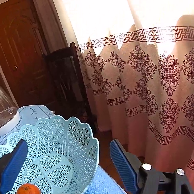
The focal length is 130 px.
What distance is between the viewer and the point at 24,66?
167.4 cm

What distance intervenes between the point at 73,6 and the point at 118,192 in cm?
108.7

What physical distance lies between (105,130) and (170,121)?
2.653 feet

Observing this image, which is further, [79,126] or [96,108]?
[96,108]

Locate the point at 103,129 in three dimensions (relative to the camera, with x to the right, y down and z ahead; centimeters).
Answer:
(6.6, 30.3, 117.8)

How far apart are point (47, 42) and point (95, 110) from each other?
1086 mm

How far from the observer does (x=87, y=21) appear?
0.684m

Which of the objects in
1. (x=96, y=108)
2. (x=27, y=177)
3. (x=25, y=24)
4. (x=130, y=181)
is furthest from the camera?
(x=25, y=24)

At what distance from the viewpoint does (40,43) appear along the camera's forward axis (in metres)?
1.706

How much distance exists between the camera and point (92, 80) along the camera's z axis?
1.067 meters

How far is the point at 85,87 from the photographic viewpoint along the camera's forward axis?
1.235 m

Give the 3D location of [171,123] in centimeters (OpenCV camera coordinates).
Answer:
(29.2, 9.1, 42.9)

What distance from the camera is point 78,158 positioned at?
203 mm

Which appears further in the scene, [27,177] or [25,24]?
[25,24]

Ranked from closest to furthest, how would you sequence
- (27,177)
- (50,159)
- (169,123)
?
1. (27,177)
2. (50,159)
3. (169,123)

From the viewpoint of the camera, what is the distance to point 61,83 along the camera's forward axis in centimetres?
124.1

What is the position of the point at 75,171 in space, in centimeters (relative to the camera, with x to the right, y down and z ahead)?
(-3.1, 12.4, 18.5)

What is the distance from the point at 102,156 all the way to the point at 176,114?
2.290 ft

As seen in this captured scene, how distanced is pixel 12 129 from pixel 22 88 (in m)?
1.644

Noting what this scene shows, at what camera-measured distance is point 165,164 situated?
512 mm

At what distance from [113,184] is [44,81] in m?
1.944

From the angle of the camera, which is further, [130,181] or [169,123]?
[169,123]

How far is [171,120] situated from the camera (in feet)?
1.389
